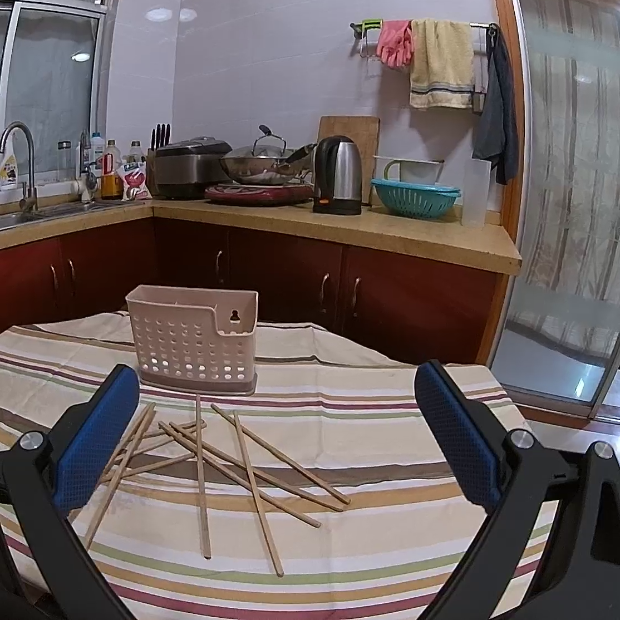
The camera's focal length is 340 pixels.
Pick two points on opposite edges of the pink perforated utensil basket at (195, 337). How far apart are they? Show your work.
Actual span ≈ 15.6 cm
Opposite edges: (189, 391), (193, 288)
Span in the image = √((193 − 189)² + (391 − 288)²) = 103 px
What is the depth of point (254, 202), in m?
1.068
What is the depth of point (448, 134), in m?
1.063
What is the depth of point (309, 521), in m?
0.278
